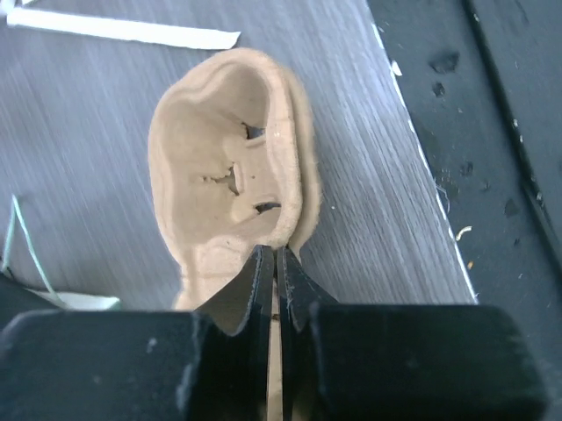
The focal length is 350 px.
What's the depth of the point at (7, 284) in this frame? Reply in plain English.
Relative to the camera, the point at (7, 284) sits at a depth of 36.2 centimetres.
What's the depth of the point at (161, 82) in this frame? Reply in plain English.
Relative to the camera, the point at (161, 82) sits at a depth of 24.6 centimetres.
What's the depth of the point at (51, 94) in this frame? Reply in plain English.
Relative to the camera, the point at (51, 94) sits at a depth of 29.6 centimetres.
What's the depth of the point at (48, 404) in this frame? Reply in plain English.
Relative to the camera, the point at (48, 404) sits at a depth of 2.9 centimetres.
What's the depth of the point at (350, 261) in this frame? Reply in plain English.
Relative to the camera, the point at (350, 261) sits at a depth of 21.3 centimetres.
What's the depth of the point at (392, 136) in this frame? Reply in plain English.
Relative to the camera, the point at (392, 136) sits at a depth of 18.9 centimetres.
